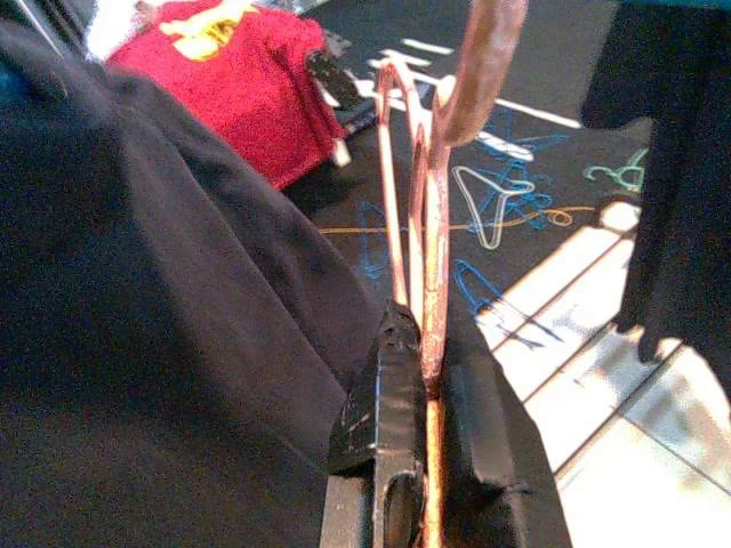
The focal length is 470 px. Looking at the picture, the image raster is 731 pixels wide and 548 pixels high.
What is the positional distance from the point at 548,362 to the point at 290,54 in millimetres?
919

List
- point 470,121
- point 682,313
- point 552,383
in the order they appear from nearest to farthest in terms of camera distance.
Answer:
1. point 470,121
2. point 682,313
3. point 552,383

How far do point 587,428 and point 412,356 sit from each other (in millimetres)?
892

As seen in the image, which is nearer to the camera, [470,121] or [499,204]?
[470,121]

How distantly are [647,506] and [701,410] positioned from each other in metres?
0.208

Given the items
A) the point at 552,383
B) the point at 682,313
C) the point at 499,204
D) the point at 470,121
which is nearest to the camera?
the point at 470,121

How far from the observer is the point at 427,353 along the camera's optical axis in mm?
81

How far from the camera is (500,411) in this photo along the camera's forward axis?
6.7 centimetres

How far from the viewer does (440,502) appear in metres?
0.067

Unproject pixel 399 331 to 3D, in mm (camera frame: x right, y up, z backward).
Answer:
(5, -11, -85)

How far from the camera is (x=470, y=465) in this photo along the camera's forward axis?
0.198ft

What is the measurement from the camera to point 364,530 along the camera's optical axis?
0.199 feet

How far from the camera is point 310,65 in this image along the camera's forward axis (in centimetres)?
109.9

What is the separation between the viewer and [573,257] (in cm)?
106.8

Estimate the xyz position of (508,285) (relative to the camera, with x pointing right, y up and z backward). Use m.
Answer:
(0.315, -0.029, -1.053)

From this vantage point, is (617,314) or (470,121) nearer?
(470,121)

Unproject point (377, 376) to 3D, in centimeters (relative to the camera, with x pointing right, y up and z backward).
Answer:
(0.1, -1.6, -7.4)

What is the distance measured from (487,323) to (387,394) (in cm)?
97.0

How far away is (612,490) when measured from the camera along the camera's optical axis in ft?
2.530

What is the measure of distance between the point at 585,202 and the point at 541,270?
253 mm

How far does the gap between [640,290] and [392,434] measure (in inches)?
30.65

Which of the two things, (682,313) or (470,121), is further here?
(682,313)

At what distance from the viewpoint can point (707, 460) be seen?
77.2 centimetres
